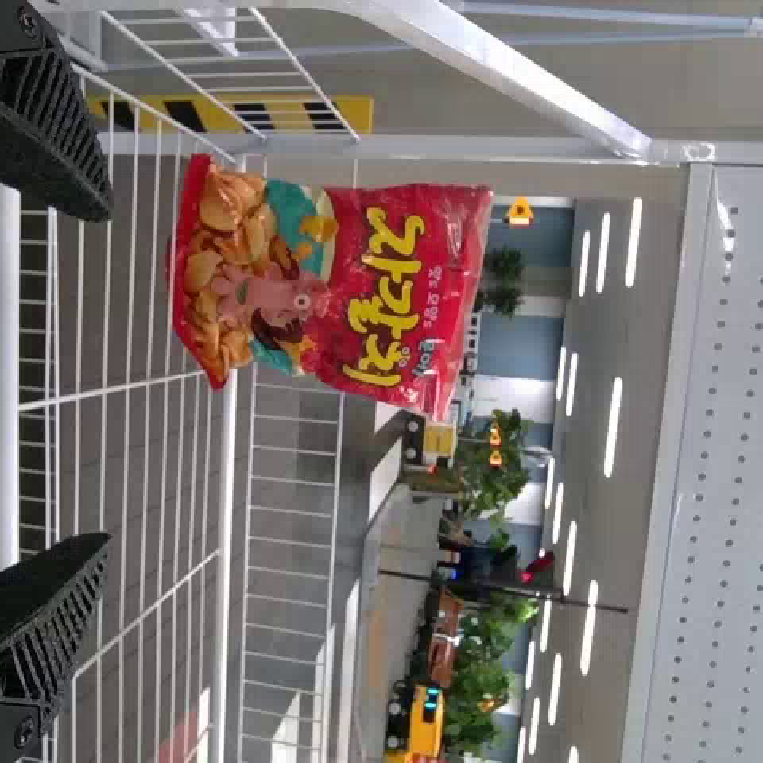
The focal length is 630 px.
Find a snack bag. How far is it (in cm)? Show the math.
Position in the image: (347, 286)
Edge pixels: (177, 264), (471, 305)
Size in the image = √((471 − 177)² + (305 − 264)²) = 297 px
True size ≈ 21.0 cm
Depth = focal length × true size ÷ size in the image = 630 × 21.0 ÷ 297 = 44.5 cm
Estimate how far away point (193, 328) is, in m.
0.429
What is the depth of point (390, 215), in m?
0.424
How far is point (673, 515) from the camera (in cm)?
46.4
